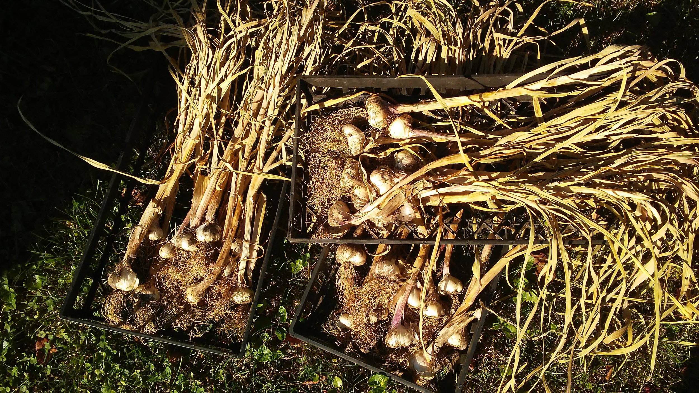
From the viewpoint of this photo, the garlic stalk @ (x=446, y=278) is 32.8 in away.
Of the surface at (x=17, y=183) and the crate rim @ (x=415, y=82), the shallower in depth is the crate rim @ (x=415, y=82).
Between the surface at (x=23, y=249) and the surface at (x=208, y=104), the lens is nearest to the surface at (x=208, y=104).
By my estimate, the surface at (x=205, y=215) is 33.9 in from the camera.
The distance of the garlic stalk @ (x=446, y=278) from the crate rim @ (x=415, y=82) is about 12.6 in.
Taking depth into account, the surface at (x=23, y=249) and the surface at (x=17, y=183) are 5.1 in apart.
